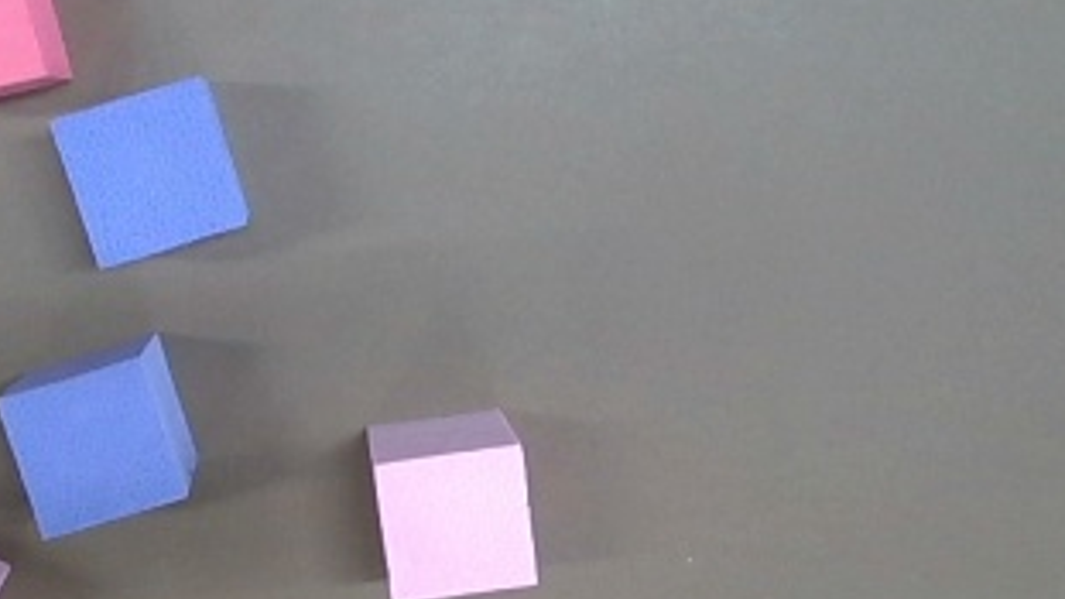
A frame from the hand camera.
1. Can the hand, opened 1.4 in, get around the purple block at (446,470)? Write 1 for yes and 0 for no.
0
